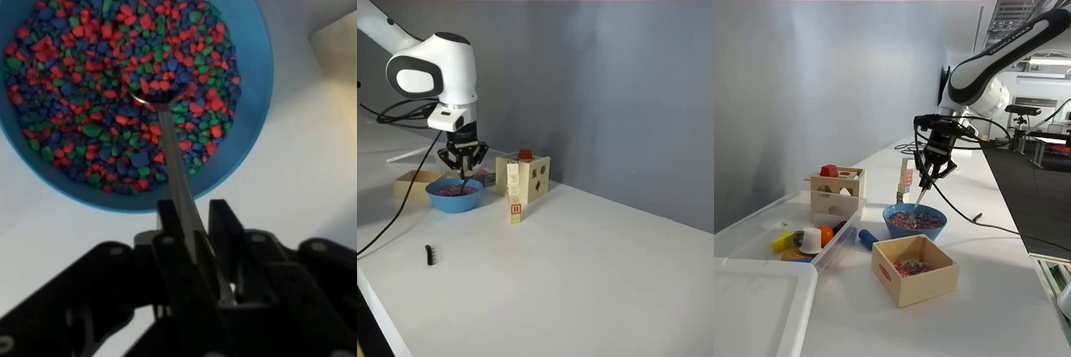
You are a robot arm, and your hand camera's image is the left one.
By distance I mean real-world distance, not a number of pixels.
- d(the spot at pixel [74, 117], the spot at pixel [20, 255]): 12 cm
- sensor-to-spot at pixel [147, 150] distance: 25 cm
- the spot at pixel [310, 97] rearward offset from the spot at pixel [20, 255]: 6 cm
